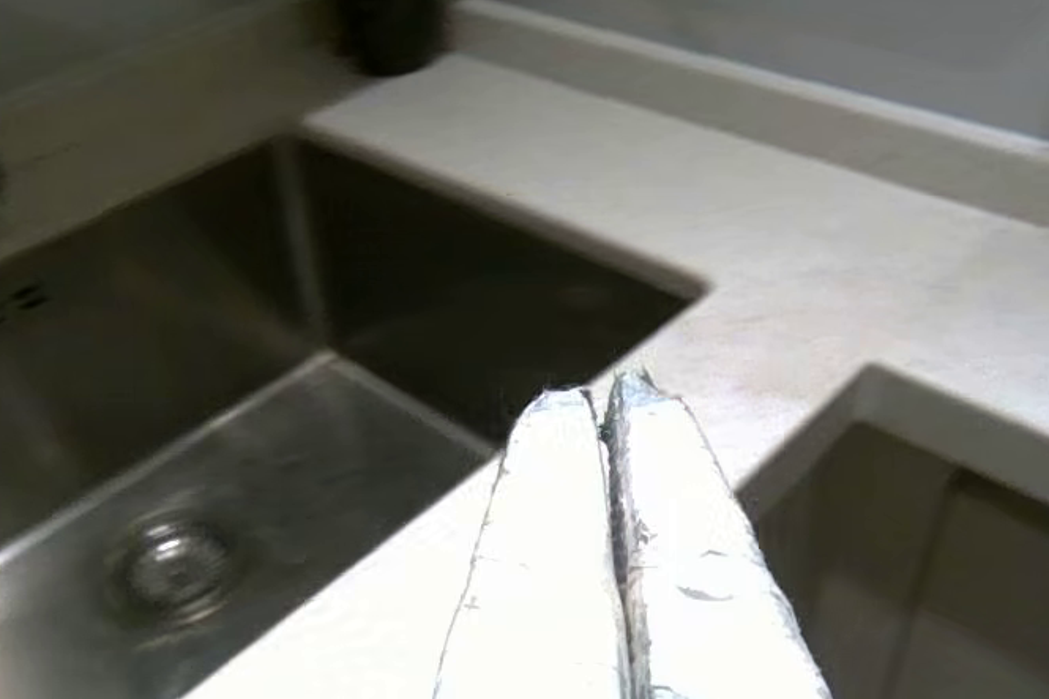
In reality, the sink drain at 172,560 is 8.5 centimetres wide.
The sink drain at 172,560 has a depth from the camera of 73.5 centimetres.
